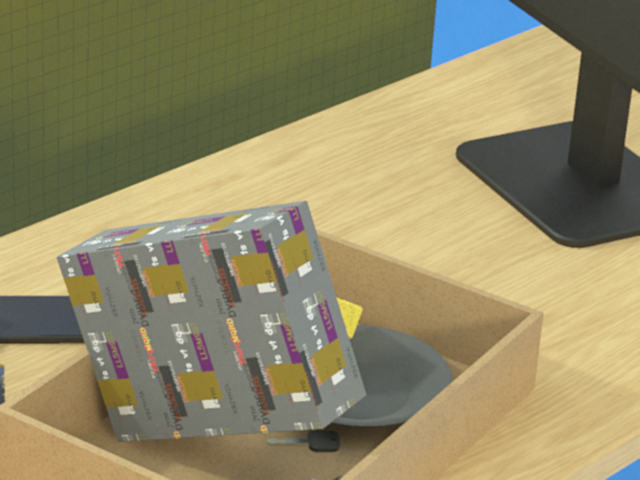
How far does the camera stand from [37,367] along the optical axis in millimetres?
1814

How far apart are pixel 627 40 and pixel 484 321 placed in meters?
0.35

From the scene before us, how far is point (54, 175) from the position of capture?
7.906ft

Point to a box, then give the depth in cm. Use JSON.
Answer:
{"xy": [213, 325], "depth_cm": 161.8}

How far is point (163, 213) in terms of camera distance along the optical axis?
2.06m

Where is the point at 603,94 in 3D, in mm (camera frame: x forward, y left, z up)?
(2089, -271, 139)

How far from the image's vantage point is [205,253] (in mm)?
1597

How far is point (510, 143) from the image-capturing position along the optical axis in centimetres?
220.1

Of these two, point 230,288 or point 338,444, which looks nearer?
point 230,288

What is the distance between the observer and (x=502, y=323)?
180.9cm

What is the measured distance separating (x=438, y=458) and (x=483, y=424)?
7.3cm

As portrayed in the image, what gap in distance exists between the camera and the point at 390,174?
2150mm

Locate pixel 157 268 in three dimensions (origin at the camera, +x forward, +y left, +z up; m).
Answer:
(1.629, 0.121, -0.021)

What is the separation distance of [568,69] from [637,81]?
0.37 metres

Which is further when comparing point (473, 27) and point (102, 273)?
point (473, 27)

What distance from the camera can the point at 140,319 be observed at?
5.434 feet

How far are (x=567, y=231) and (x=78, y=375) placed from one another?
0.56 metres

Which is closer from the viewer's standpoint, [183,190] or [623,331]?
[623,331]
